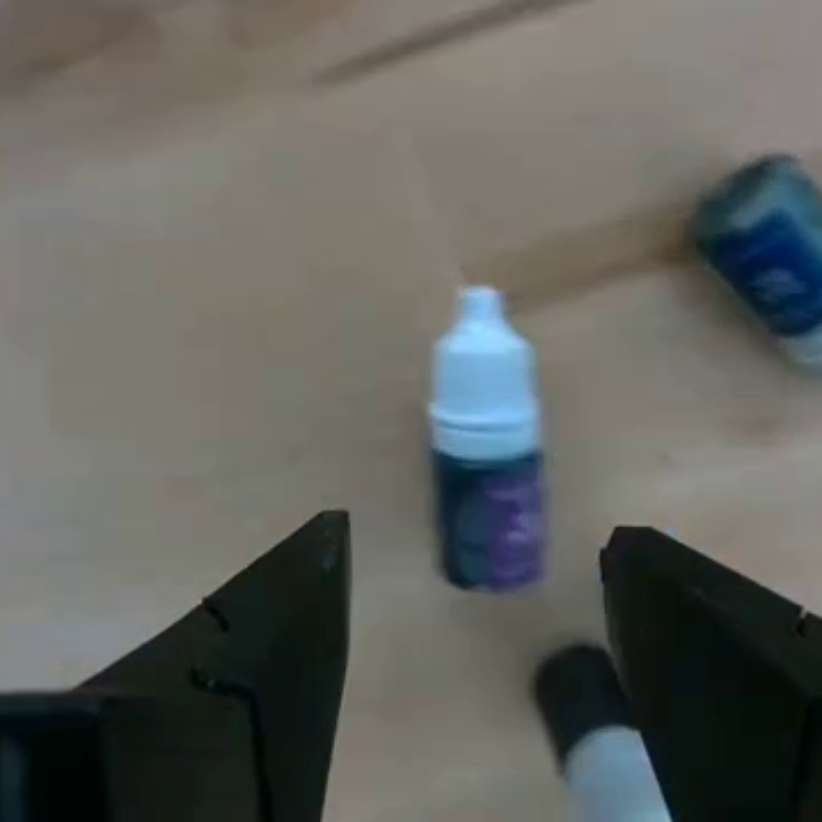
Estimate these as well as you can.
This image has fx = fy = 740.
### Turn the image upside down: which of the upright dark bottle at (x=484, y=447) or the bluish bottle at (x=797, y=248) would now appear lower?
the bluish bottle

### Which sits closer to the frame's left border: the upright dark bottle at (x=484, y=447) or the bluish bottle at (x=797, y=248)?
the upright dark bottle

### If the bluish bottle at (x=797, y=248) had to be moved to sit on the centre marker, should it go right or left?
left

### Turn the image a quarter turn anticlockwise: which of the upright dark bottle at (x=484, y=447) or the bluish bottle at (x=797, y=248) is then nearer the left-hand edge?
the bluish bottle

